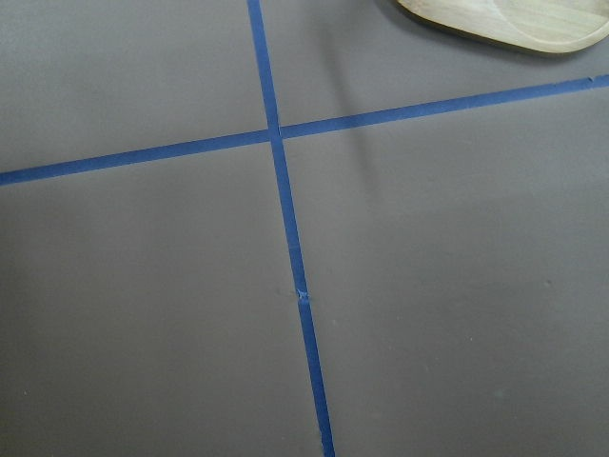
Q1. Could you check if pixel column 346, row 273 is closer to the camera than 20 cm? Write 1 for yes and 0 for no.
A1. 0

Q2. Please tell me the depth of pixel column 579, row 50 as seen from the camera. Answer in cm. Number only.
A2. 36.2

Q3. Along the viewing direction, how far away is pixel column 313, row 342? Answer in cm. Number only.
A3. 36.4

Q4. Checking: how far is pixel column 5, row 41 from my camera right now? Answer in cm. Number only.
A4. 34.6

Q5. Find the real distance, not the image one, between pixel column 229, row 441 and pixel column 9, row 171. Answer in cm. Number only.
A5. 28.1

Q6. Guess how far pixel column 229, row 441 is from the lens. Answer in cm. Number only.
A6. 36.4

